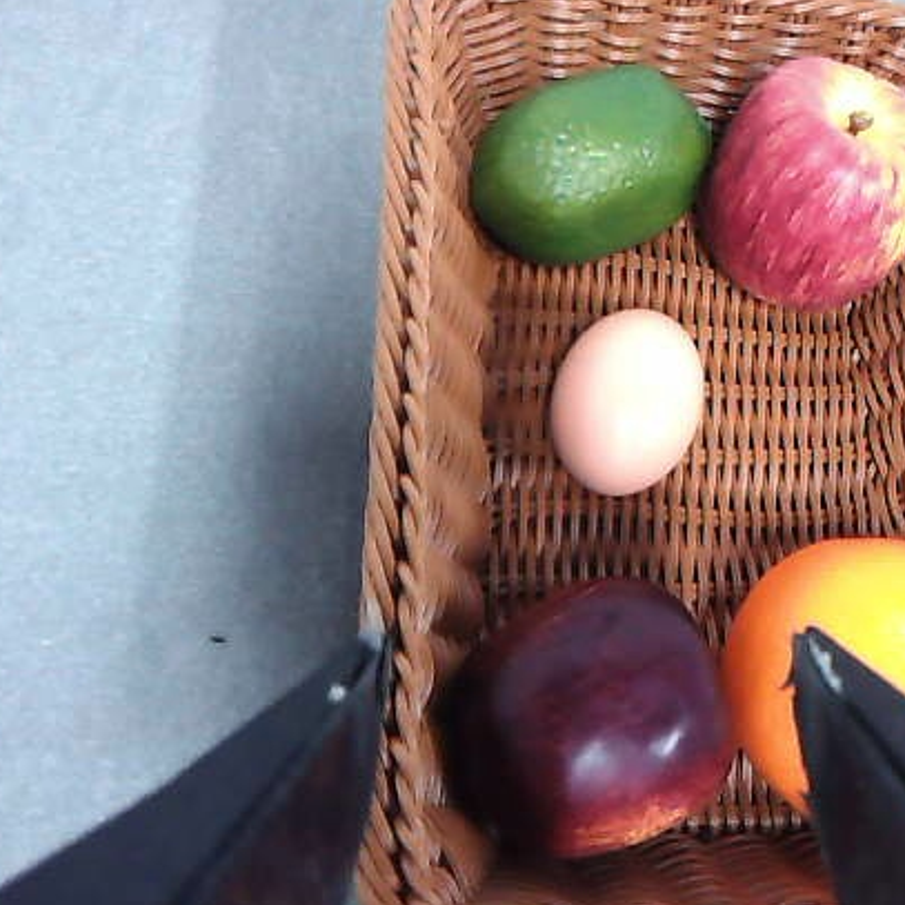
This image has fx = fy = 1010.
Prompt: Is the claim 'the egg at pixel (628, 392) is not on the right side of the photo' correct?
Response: No.

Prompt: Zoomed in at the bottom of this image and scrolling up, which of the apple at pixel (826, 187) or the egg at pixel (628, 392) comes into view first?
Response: The egg.

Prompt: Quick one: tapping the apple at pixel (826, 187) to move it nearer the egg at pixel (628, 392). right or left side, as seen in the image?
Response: Right.

